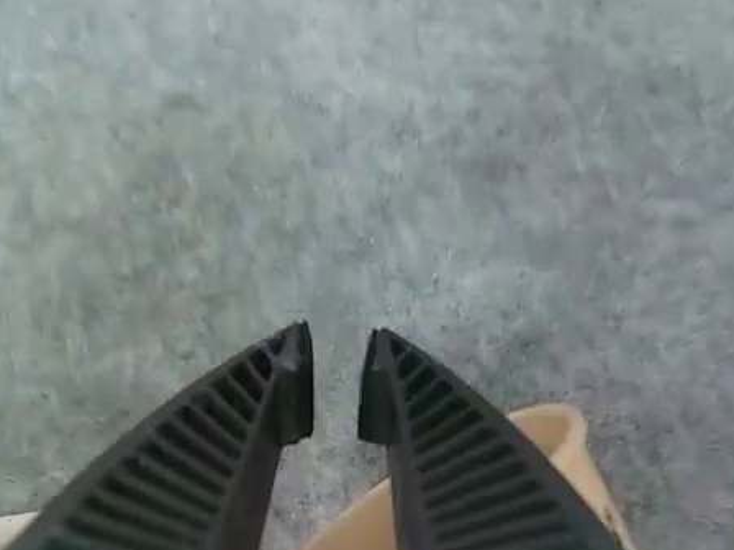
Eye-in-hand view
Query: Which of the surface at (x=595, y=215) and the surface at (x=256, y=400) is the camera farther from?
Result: the surface at (x=595, y=215)
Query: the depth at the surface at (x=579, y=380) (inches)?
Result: about 8.1 in
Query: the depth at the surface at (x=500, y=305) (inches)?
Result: about 8.3 in
